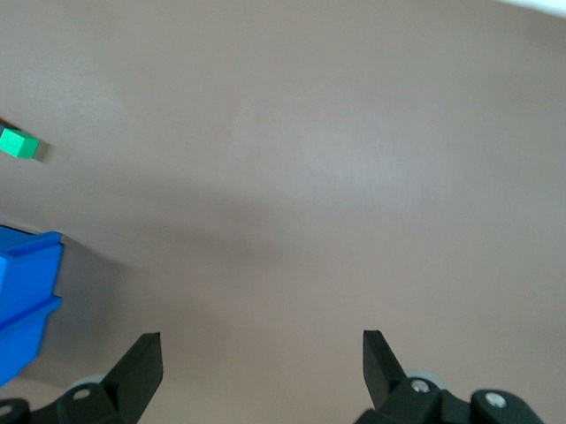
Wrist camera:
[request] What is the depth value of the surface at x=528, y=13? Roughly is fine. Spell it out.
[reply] fifty-two centimetres
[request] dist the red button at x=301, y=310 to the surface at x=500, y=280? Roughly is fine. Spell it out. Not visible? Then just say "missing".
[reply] missing
